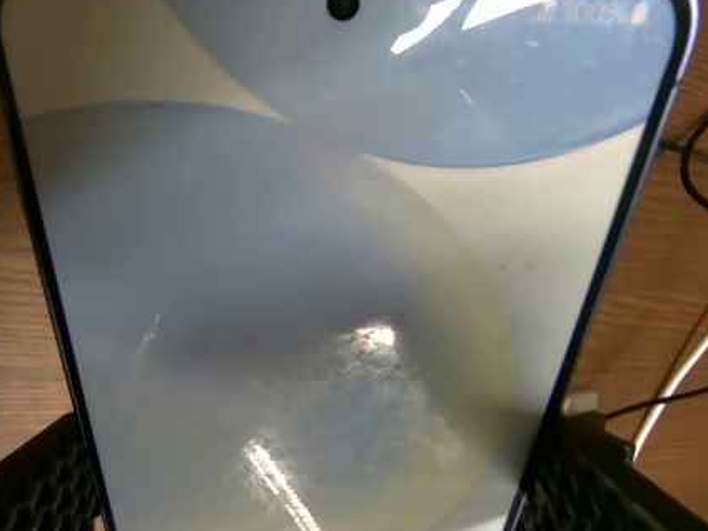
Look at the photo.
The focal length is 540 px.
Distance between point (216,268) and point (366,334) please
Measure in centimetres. approximately 2.4cm
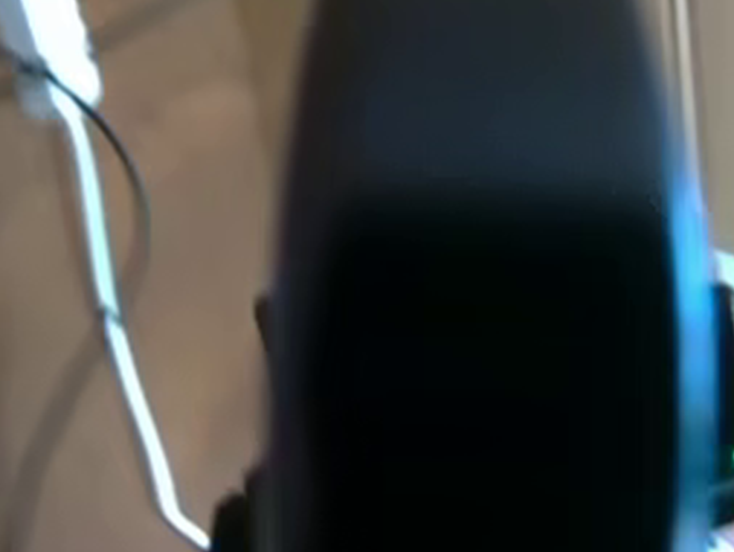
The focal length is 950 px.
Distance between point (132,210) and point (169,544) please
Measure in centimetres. approximately 24.0cm
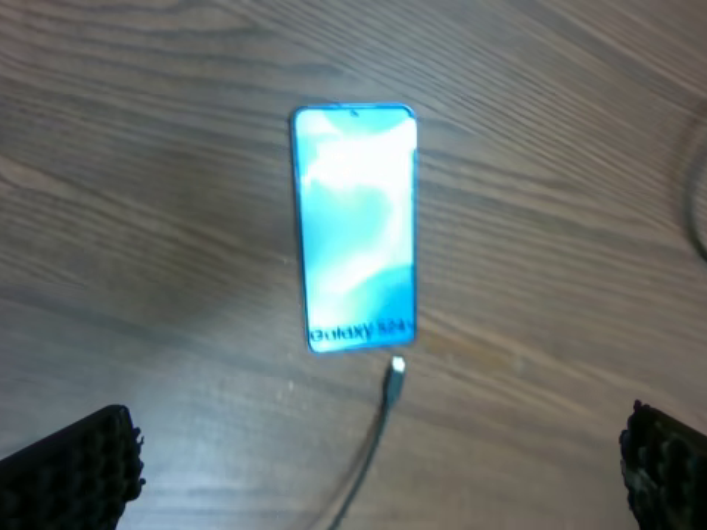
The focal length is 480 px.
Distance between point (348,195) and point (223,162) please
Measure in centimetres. approximately 7.7cm
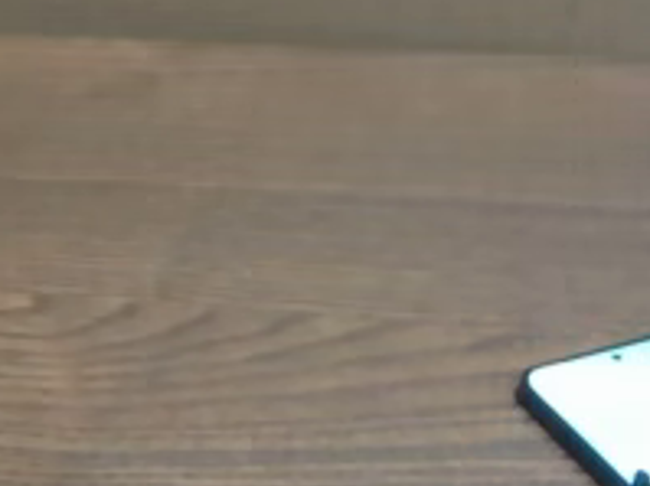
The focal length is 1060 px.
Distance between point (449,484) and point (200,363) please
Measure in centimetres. approximately 8.9cm
